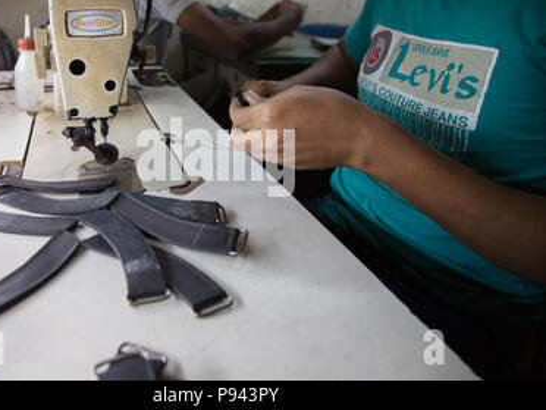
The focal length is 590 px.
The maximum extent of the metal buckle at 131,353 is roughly two inches.
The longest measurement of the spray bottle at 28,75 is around six inches.
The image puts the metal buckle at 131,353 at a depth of eighteen inches.
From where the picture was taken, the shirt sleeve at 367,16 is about thirty-five inches away.
